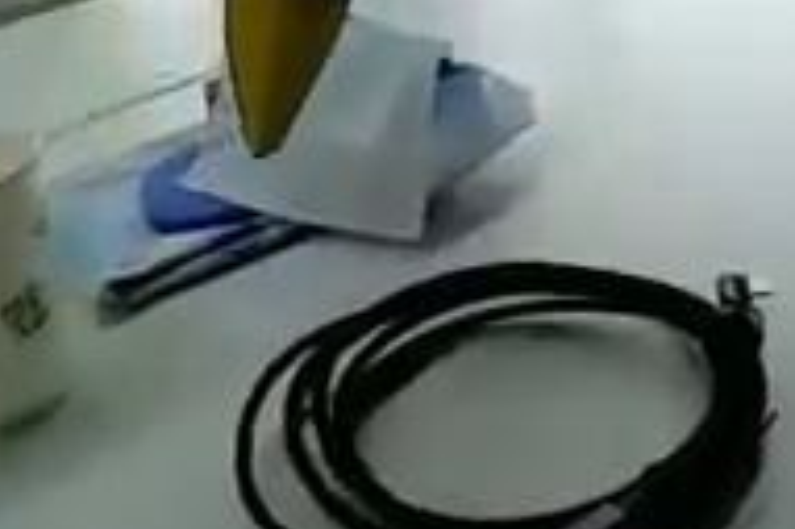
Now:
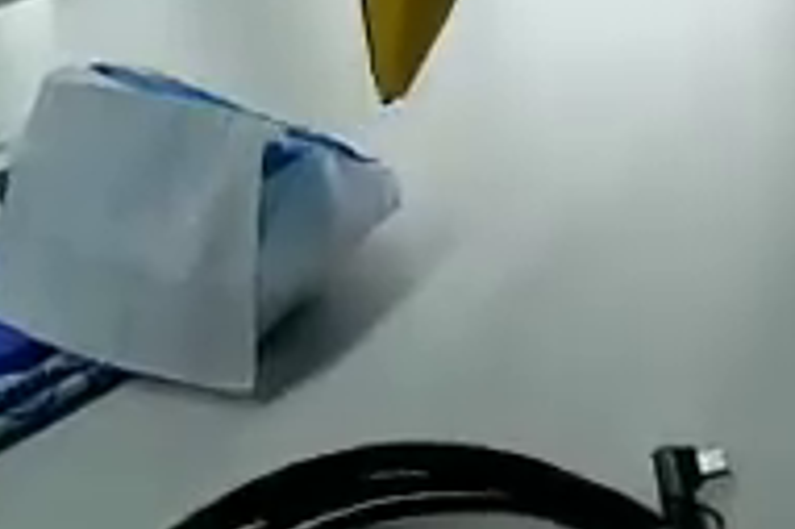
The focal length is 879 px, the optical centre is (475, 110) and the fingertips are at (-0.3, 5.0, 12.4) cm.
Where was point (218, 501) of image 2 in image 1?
[393, 297]
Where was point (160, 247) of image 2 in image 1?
[352, 134]
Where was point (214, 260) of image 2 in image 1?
[396, 142]
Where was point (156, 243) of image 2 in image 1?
[349, 131]
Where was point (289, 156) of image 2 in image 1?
[457, 69]
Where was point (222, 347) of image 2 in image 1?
[396, 208]
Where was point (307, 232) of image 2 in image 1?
[467, 128]
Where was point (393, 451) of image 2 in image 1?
[519, 269]
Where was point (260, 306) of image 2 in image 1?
[428, 177]
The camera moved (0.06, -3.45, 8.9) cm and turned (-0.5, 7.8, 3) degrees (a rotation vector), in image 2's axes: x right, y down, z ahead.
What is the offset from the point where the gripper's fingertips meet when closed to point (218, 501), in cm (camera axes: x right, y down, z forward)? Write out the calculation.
In image 1: (393, 297)
Lens distortion: too large to triangulate
Depth: about 19.6 cm
Right of the camera: about -6.4 cm
Down from the camera: about 9.7 cm
From the fingertips = (right, down, depth) - fingertips = (-6.4, 9.7, 19.6) - (-0.3, 5.0, 12.4) = (-6.1, 4.7, 7.2) cm
Between the fingers? no
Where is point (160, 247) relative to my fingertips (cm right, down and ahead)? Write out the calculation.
In image 1: (352, 134)
Lens distortion: too large to triangulate
Depth: about 26.6 cm
Right of the camera: about -10.1 cm
Down from the camera: about 4.4 cm
From the fingertips = (right, down, depth) - fingertips = (-10.1, 4.4, 26.6) - (-0.3, 5.0, 12.4) = (-9.8, -0.6, 14.2) cm
Between the fingers? no
